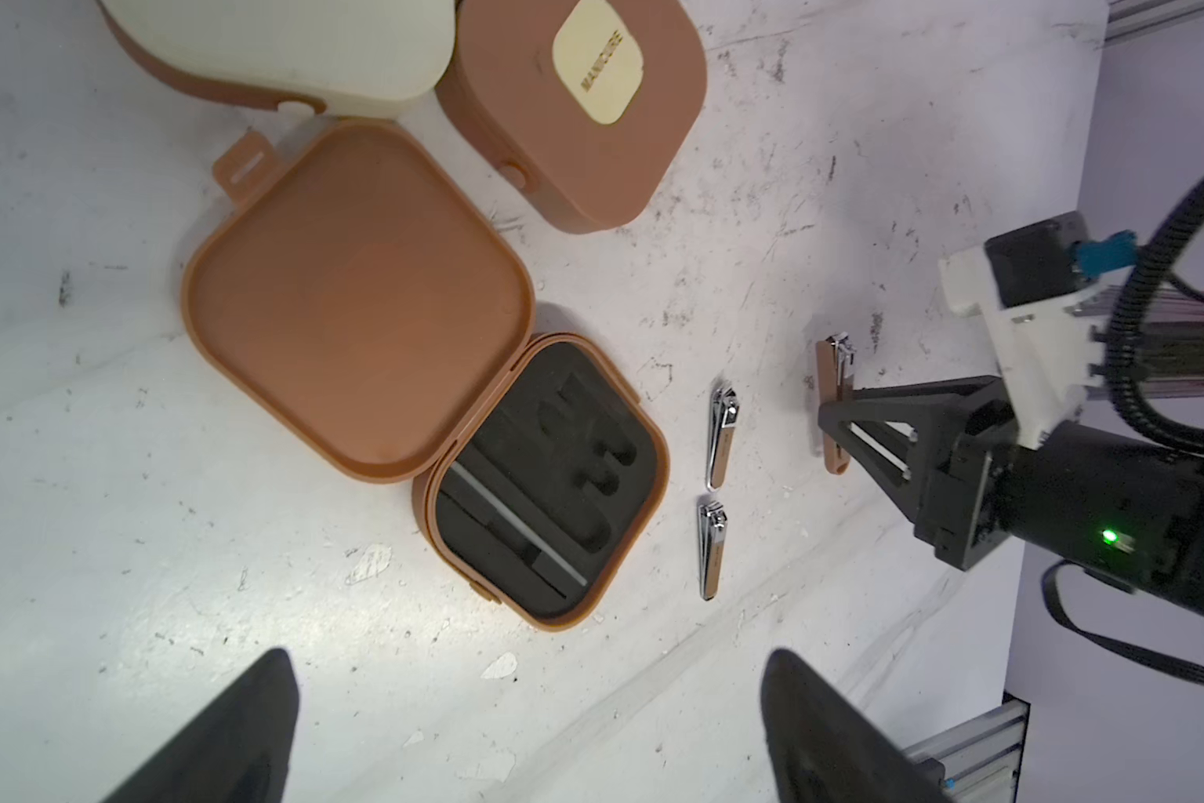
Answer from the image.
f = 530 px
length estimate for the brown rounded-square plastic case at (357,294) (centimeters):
23
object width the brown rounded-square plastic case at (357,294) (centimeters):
11
